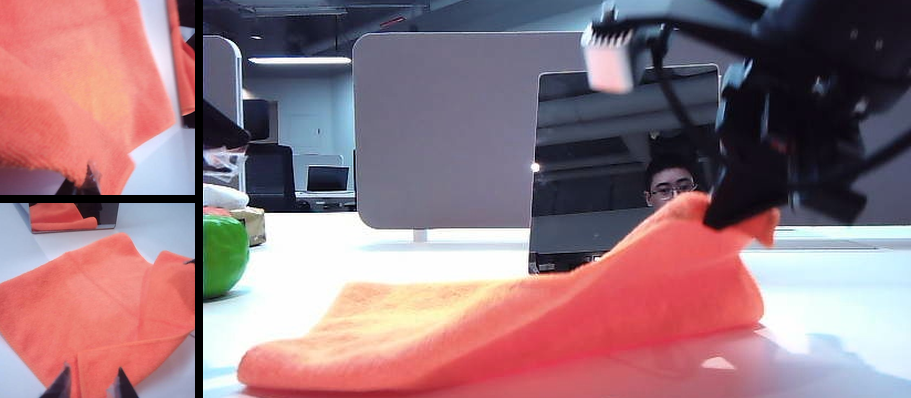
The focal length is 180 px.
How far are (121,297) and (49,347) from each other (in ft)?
0.457

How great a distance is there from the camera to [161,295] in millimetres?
294

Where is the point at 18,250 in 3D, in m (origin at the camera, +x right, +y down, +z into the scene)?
(-0.126, -0.080, 0.311)

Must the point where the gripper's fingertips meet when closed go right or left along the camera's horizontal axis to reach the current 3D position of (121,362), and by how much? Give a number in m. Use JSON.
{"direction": "right", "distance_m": 0.031}

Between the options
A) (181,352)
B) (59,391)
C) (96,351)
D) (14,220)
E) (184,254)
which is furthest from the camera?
(184,254)

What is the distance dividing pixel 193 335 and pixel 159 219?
0.401 metres

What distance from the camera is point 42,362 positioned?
0.212 m

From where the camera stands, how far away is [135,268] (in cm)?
36.4

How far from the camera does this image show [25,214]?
0.380 m

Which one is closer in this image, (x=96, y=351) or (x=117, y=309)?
(x=96, y=351)

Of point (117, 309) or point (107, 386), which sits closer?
point (107, 386)

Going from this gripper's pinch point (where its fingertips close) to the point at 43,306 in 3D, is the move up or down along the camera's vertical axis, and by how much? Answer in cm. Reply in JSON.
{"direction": "up", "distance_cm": 3.0}

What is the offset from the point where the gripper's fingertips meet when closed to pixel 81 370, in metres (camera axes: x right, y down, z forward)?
(-0.016, 0.042, 0.117)

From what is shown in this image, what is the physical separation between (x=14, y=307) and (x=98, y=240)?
212 millimetres

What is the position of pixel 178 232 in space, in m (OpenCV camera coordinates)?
(0.237, -0.200, 0.529)

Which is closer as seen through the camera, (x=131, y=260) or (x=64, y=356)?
(x=64, y=356)

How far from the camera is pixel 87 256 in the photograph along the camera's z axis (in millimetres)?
339

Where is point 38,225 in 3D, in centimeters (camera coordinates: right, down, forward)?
(-10.4, -13.2, 33.7)

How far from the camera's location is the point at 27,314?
0.243 m

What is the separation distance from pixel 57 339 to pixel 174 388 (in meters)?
0.163

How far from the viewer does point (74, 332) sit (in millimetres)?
244

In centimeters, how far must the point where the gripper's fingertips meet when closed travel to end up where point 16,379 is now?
13.6

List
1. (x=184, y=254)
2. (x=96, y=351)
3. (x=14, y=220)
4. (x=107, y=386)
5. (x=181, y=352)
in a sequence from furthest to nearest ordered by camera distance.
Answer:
1. (x=184, y=254)
2. (x=14, y=220)
3. (x=181, y=352)
4. (x=96, y=351)
5. (x=107, y=386)

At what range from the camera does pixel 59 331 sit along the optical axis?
0.786 ft

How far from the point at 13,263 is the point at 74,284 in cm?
9.4

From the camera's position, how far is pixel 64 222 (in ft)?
1.170

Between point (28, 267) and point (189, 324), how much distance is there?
257 mm
